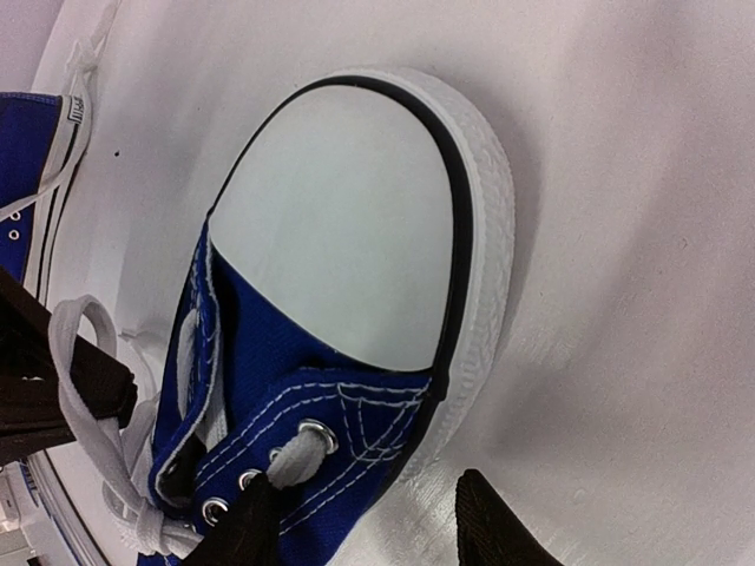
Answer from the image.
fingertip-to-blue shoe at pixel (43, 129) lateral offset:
22.3 cm to the left
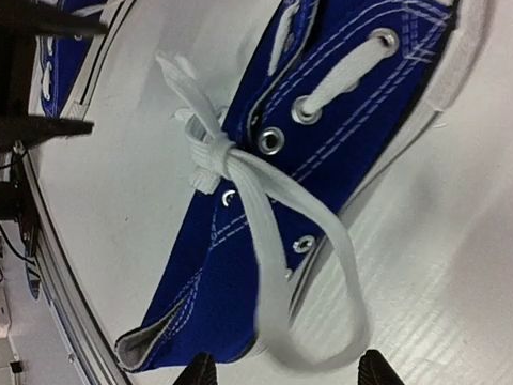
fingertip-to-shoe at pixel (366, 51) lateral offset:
2.2 cm to the right
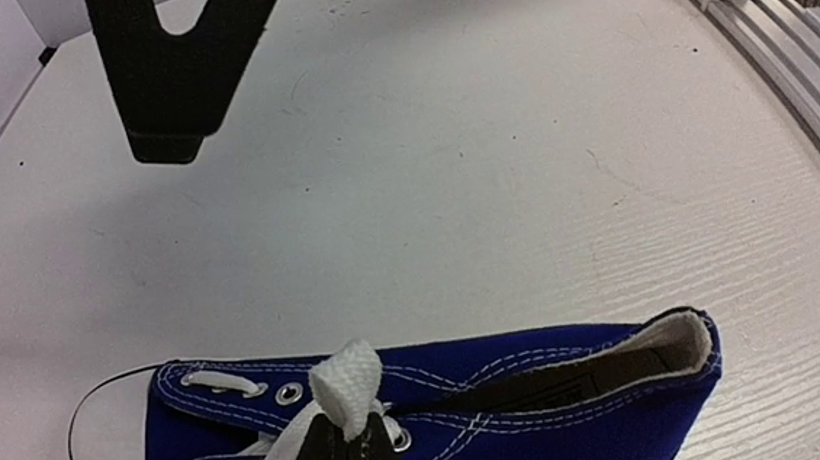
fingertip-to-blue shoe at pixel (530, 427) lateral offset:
5.5 cm to the right
